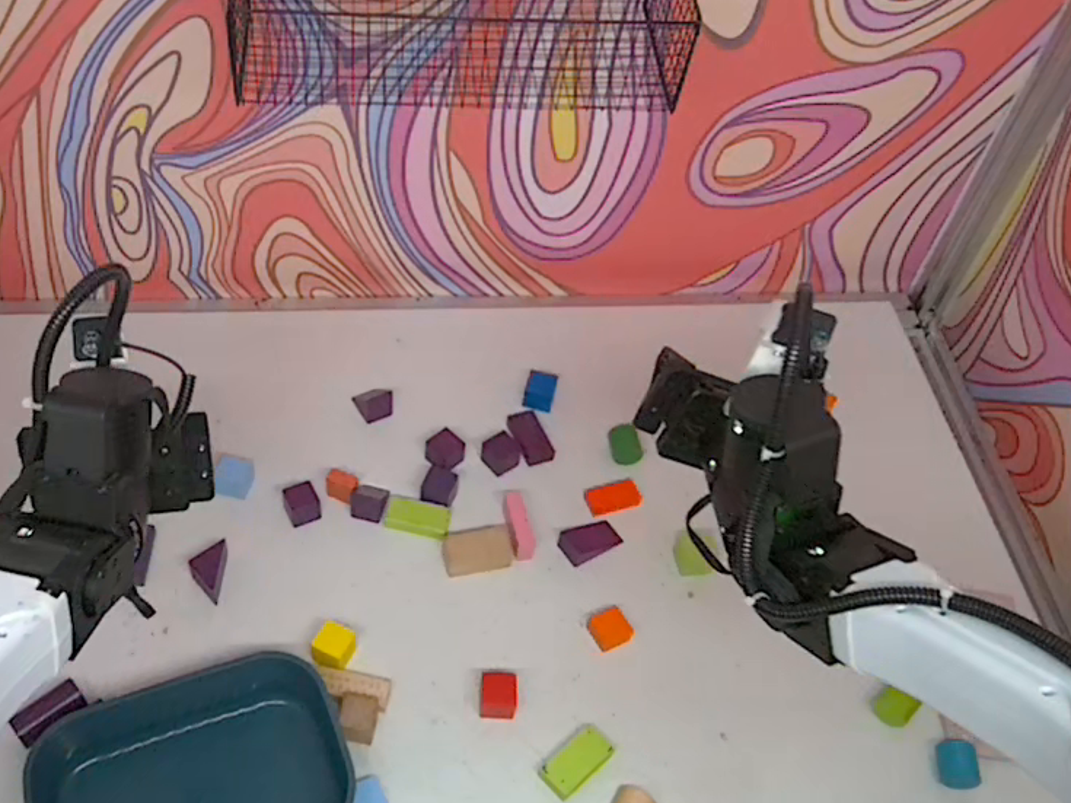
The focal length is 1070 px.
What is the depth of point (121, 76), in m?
1.044
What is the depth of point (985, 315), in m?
1.175
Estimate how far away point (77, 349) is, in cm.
73.5
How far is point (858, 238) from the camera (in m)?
1.213
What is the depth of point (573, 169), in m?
1.140
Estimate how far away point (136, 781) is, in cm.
89.1
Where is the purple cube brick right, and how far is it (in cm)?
(534, 442), 109.6 cm
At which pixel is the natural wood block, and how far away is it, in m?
(471, 551), 1.017 m
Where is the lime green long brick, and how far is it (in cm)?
(430, 521), 103.9 cm
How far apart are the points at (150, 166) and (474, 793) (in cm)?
69.9
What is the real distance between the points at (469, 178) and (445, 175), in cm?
2.7
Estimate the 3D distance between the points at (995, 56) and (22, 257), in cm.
103.1
